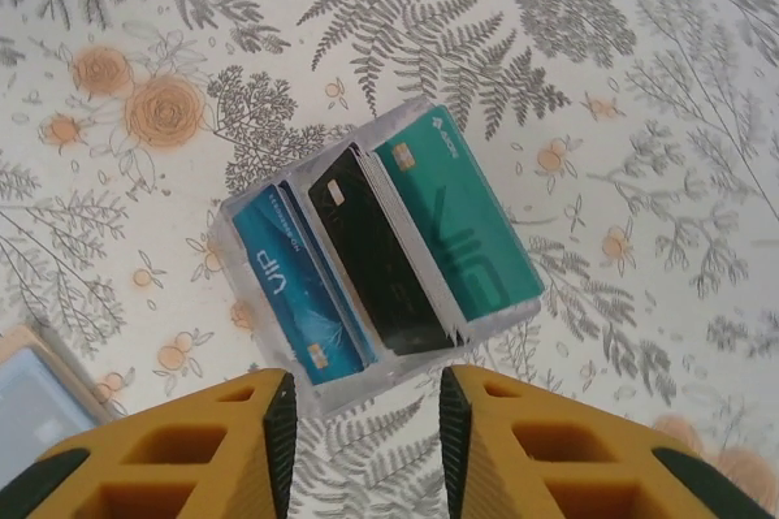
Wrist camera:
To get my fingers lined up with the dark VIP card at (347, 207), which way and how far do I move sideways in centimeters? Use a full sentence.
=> The left/right displacement of the dark VIP card relative to the tool tip is 0.8 cm to the left.
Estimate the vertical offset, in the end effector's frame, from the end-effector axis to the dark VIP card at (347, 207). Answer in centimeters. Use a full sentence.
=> The up/down offset of the dark VIP card at (347, 207) from the tool axis, in the gripper's frame, is 2.5 cm down.
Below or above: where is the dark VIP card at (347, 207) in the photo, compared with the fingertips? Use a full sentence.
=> In the photo, the dark VIP card at (347, 207) is above the fingertips.
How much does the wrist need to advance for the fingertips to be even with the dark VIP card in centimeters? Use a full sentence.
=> For the fingertips to be even with the dark VIP card, the arm must advance 12.6 cm.
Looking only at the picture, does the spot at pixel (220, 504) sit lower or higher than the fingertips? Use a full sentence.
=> In the picture, the spot at pixel (220, 504) appears lower than the fingertips.
